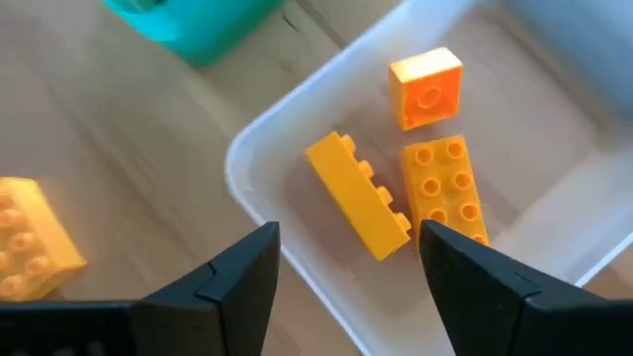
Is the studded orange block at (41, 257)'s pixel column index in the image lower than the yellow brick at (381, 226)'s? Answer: yes
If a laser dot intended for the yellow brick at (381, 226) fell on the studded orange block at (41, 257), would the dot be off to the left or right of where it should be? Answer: left
